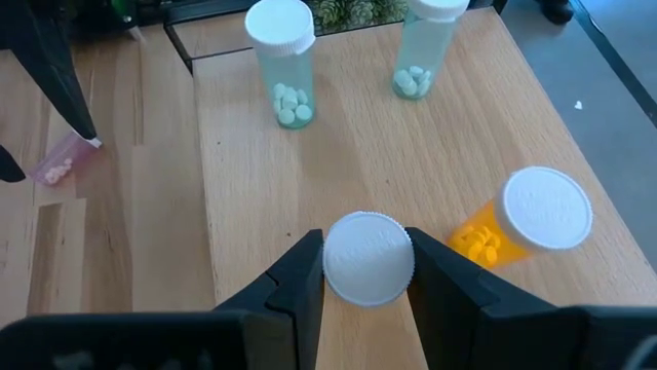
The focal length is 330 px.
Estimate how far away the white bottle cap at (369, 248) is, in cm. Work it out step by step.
Physical span ≈ 2.5 cm
Opposite edges: (369, 212), (369, 306)
Span in pixels = 306 − 212 = 94 px
Depth = focal length × physical span ÷ span in pixels = 330 × 2.5 ÷ 94 = 8.8 cm
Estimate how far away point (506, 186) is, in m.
0.101
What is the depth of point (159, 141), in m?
0.346
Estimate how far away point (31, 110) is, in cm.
36.0
